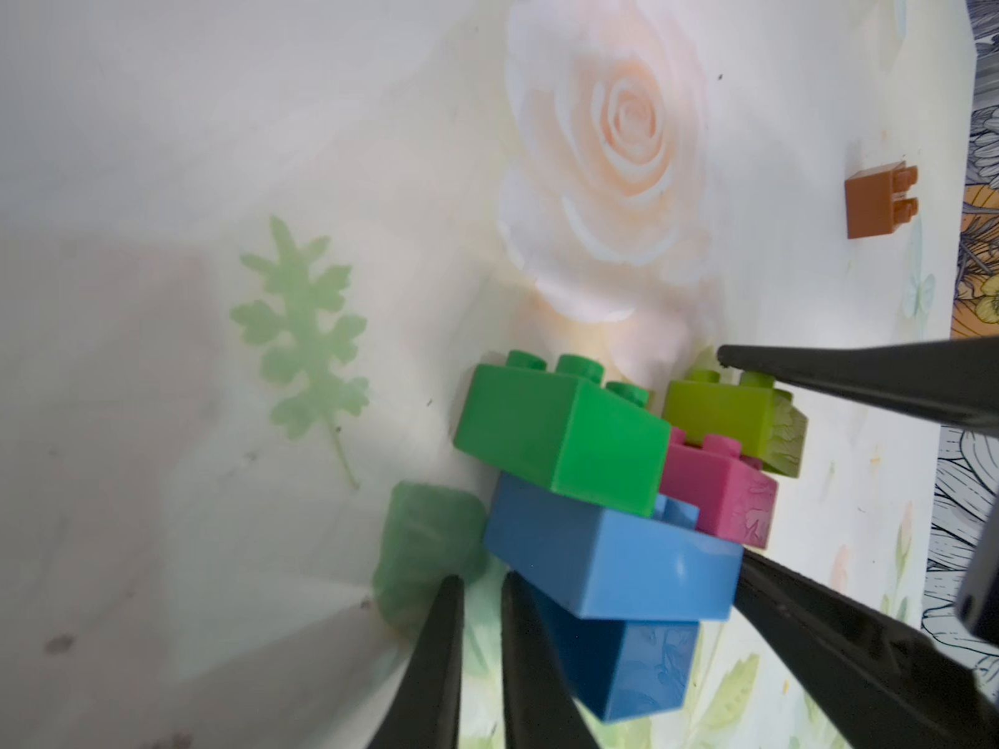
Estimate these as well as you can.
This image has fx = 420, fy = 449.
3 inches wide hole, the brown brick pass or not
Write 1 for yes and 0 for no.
1
